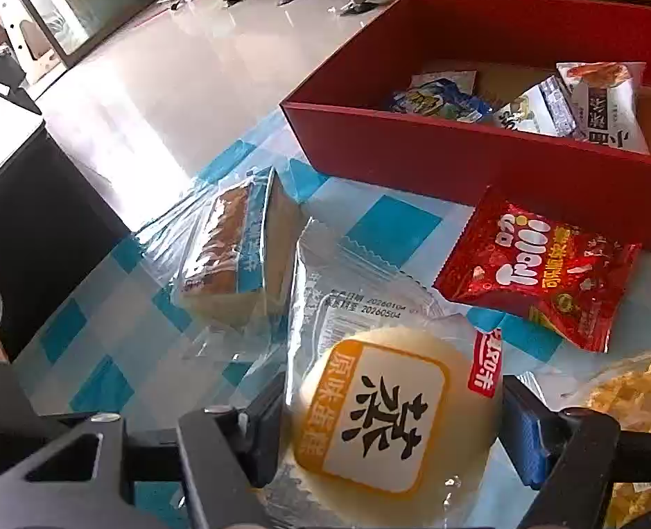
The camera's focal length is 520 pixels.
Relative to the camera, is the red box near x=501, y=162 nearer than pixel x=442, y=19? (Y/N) Y.
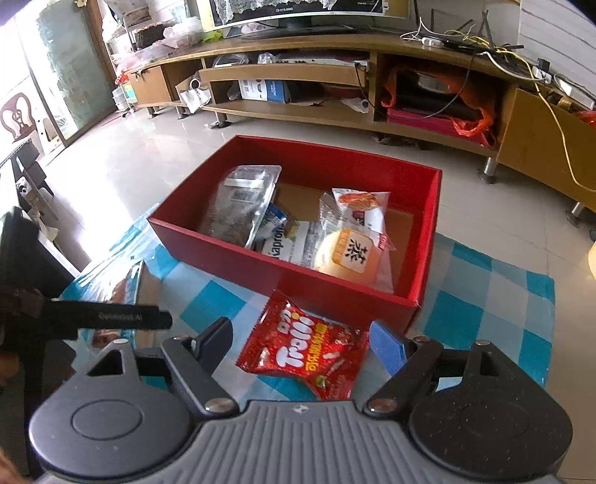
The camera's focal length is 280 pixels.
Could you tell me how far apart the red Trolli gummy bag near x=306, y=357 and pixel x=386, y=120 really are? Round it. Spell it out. Thirty-one inches.
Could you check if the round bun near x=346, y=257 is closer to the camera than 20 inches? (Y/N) Y.
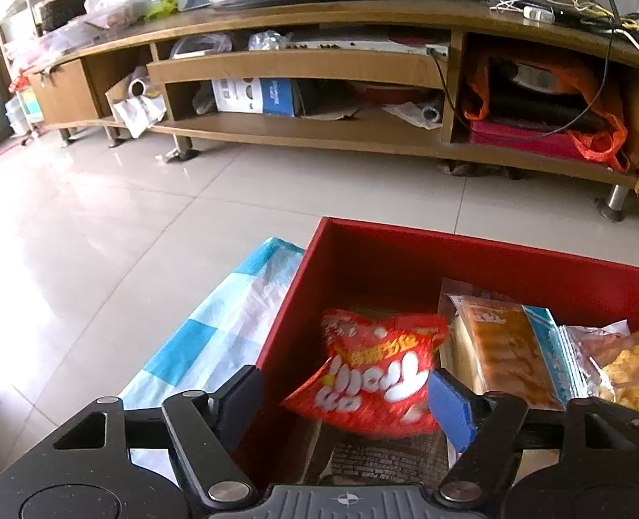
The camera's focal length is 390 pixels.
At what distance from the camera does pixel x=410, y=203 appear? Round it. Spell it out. Thirty-two inches.
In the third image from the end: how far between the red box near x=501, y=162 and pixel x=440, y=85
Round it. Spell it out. Six inches.
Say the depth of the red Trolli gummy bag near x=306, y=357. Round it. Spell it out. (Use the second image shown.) Nine inches.
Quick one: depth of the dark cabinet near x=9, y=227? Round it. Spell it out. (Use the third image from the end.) Sixteen inches.
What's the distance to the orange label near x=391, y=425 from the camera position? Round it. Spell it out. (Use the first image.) Four inches.
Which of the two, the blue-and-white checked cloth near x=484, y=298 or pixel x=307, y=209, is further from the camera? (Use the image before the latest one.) Pixel x=307, y=209.
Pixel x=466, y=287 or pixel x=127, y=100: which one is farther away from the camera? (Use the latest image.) Pixel x=127, y=100.
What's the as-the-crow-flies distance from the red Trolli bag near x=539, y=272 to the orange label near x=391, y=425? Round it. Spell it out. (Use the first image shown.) Seven inches.
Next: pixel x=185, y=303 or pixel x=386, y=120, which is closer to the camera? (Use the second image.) Pixel x=185, y=303.
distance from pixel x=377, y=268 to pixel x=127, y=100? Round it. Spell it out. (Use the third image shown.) Forty-two inches.
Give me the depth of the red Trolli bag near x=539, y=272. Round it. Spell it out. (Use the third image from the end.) Ten inches.
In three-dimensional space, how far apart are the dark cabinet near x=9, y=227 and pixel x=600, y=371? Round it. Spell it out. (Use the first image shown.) Nineteen inches.
